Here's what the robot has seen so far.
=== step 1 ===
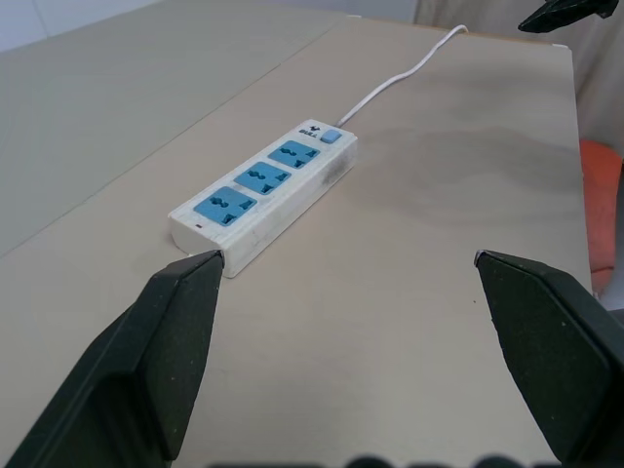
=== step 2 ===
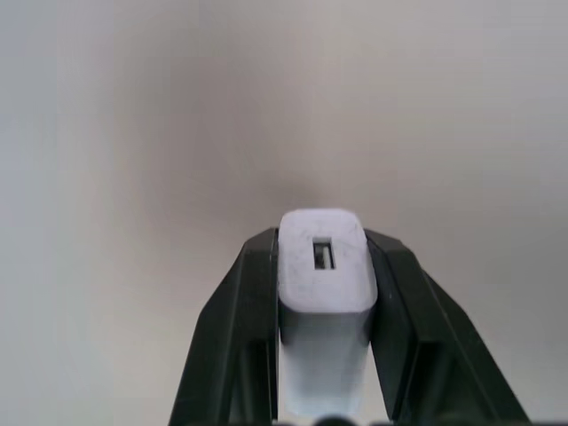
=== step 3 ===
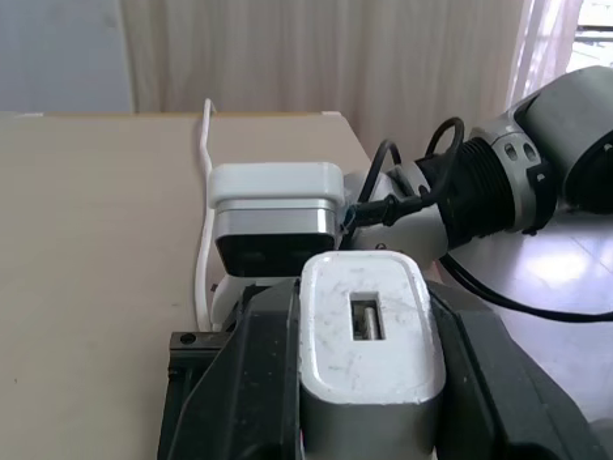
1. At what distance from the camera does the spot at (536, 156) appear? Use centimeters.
about 26.6cm
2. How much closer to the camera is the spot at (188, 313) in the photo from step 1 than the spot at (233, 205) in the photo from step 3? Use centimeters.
9.3cm
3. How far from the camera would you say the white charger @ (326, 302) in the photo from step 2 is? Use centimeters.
about 7.5cm
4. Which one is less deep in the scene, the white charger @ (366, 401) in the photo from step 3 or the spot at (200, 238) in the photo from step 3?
the white charger @ (366, 401) in the photo from step 3
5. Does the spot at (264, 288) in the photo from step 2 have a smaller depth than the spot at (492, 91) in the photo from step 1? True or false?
true
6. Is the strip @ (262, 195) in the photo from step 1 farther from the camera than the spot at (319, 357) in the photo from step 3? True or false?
true
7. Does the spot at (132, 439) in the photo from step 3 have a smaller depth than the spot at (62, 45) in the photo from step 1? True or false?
true
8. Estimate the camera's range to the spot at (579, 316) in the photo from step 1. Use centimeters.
about 6.6cm
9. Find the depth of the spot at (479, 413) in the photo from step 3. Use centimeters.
about 6.4cm
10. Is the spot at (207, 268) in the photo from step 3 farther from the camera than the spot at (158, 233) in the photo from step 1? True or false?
true
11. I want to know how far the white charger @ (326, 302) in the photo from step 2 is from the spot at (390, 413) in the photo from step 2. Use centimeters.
about 2.6cm
